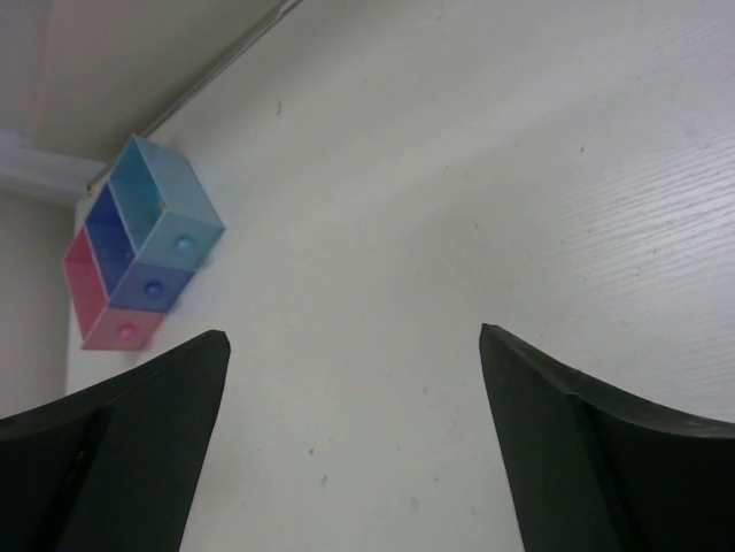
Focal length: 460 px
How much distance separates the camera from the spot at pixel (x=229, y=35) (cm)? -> 61.0 centimeters
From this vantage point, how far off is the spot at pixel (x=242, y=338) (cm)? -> 48.6 centimeters
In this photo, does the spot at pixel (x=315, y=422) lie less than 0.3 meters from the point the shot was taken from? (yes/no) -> no
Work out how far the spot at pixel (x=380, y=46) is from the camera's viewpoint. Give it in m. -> 0.438 meters
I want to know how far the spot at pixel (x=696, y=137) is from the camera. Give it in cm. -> 26.9 centimeters
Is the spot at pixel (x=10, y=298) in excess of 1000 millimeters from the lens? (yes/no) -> no
